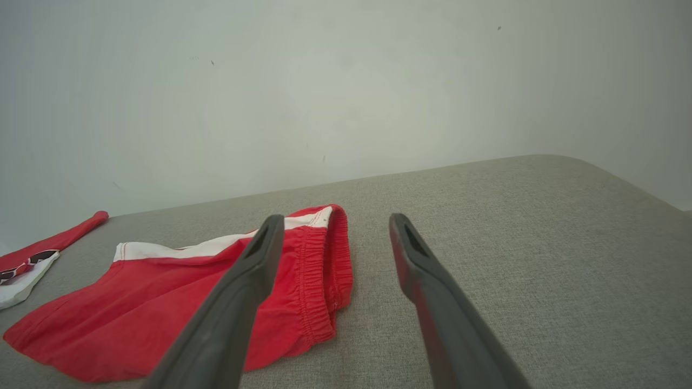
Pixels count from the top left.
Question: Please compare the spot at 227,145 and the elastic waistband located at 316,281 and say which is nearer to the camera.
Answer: The elastic waistband located at 316,281.

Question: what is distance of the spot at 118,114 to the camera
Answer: 23.4 in.

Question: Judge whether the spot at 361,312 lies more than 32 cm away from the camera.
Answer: Nope.

